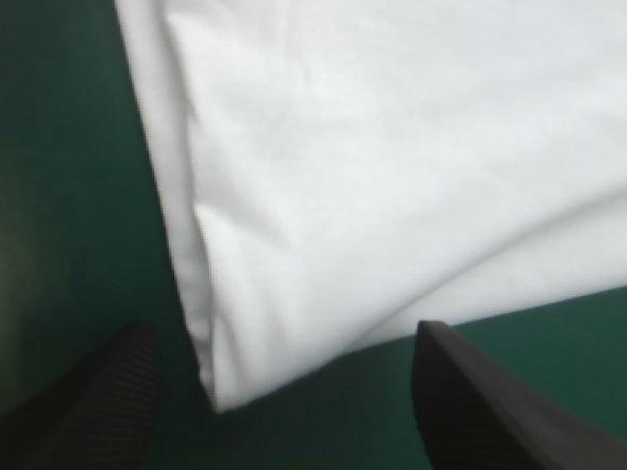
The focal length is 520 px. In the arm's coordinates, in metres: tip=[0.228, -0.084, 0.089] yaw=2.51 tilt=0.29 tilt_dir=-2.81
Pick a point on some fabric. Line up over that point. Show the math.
Fabric: pixel (379, 162)
Going straight down, the gripper lands at: (287, 348)
Error right in the image ≈ 0.026 m
Error up in the image ≈ 0.044 m
Image right, in the arm's axes = (cos(yaw), sin(yaw)) = (cos(2.51), sin(2.51)) = (-0.807, 0.590)
Image up, in the arm's axes = (-sin(yaw), cos(yaw)) = (-0.590, -0.807)
Move = error right * image right + error up * image up = 0.026 * (-0.807, 0.590) + 0.044 * (-0.590, -0.807) = (-0.047, -0.020) m
Goal = tip + move = (0.228, -0.084) + (-0.047, -0.020) = (0.181, -0.104) m
Distance to move = sqrt((-0.047)^2 + (-0.020)^2) = 0.051 m
Lined up before moving (within 0.02 m)? 0.051 >= 0.02, so no
